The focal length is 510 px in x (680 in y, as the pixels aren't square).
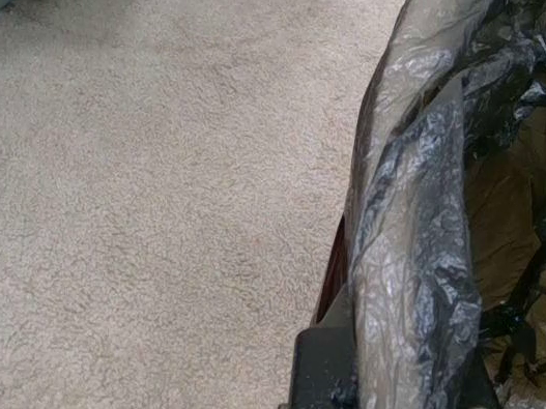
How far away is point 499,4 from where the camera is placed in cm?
16.7

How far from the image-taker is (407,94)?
0.132 meters

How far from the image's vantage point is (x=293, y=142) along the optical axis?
506 mm

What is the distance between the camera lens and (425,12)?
145mm

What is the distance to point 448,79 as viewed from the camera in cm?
13.7

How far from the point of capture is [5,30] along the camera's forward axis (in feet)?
1.679

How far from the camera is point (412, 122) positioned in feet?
0.418

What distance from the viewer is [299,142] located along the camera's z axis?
0.507 m
